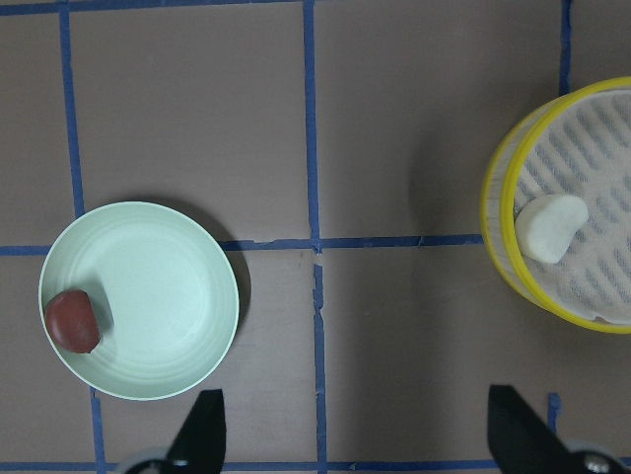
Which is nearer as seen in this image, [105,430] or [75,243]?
[75,243]

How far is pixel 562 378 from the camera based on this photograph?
47.4cm

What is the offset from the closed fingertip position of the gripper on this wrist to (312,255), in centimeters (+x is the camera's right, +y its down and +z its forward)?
(-1.9, -4.1, 30.8)

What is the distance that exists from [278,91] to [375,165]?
120 millimetres

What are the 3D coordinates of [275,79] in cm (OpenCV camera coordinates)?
(-4.2, -15.7, 45.1)

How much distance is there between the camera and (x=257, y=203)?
464mm

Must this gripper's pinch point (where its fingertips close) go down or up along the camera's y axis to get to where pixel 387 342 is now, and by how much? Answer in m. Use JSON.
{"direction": "down", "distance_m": 0.050}

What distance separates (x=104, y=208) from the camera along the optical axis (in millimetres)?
443

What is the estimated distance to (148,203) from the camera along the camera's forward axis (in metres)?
0.442

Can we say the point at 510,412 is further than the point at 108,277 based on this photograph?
No

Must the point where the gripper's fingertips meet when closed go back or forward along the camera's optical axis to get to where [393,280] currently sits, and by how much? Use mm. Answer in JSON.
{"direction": "forward", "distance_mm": 308}

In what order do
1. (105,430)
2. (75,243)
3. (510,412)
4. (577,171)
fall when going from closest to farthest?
(510,412) → (577,171) → (75,243) → (105,430)

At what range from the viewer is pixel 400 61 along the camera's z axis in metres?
0.445

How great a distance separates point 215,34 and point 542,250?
1.230ft

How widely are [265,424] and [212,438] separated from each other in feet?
1.256

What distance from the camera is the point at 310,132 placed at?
17.93 inches

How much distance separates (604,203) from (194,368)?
1.407ft

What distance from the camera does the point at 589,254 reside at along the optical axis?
0.428 metres

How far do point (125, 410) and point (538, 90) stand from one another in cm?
53.7

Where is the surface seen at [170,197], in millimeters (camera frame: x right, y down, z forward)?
(-151, -42, 467)

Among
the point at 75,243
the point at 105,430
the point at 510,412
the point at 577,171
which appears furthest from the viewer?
the point at 105,430

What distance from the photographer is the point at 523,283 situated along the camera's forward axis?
407mm

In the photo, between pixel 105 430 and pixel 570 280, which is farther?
pixel 105 430

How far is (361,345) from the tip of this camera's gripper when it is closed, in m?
0.323

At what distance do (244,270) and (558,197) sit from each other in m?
0.310

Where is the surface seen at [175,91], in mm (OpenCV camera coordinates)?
(-142, -147, 455)

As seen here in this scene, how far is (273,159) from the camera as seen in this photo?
0.459m
